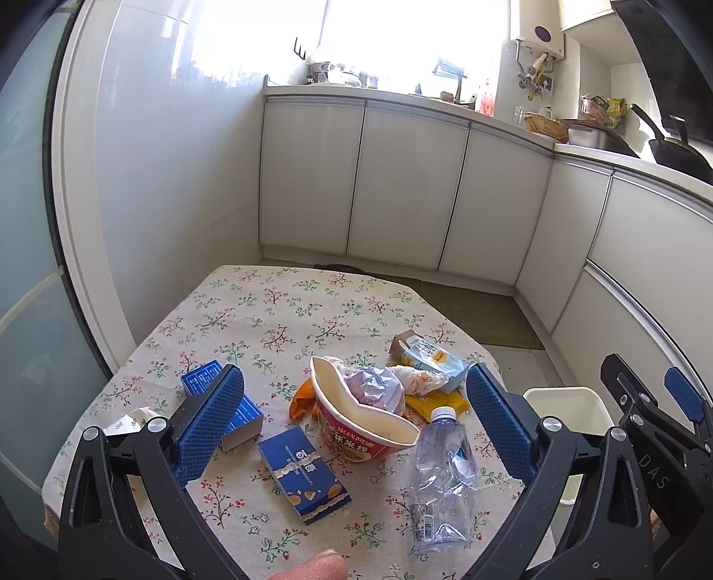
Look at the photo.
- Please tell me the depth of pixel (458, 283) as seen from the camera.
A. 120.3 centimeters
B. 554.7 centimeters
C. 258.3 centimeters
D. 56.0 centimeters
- A.
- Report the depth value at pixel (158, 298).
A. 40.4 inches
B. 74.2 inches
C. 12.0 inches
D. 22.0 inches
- D.
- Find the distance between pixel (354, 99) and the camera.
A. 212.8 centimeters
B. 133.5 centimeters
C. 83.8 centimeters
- C.
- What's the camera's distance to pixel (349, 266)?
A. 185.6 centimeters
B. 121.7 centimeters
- B.
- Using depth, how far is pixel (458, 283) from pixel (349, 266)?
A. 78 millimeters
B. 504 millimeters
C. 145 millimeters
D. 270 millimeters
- B.
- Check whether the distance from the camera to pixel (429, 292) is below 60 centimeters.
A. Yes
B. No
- B.
